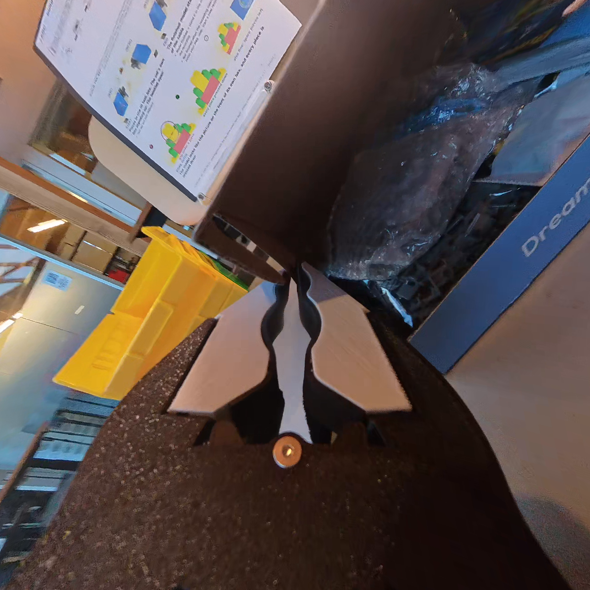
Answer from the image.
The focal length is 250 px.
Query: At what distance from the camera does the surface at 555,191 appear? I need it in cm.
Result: approximately 12.9 centimetres
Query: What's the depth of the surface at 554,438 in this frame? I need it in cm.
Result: approximately 12.1 centimetres
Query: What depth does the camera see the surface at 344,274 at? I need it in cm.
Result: approximately 20.2 centimetres
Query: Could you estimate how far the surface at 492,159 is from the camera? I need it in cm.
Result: approximately 15.9 centimetres
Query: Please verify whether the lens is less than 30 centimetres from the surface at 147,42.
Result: no
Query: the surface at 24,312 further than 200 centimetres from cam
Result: yes
